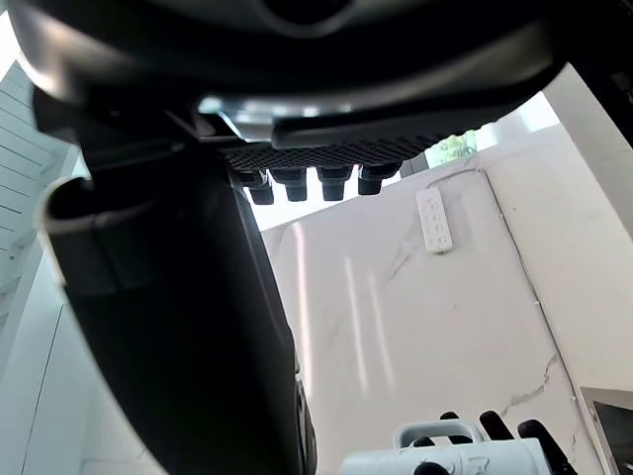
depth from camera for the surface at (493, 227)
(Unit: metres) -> 0.839 m.
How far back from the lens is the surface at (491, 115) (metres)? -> 0.052 m.
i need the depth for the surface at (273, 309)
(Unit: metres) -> 0.064 m.
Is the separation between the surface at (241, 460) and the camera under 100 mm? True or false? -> True.
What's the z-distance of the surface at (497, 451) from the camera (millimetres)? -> 174 mm.
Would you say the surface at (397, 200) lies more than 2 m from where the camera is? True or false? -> False.
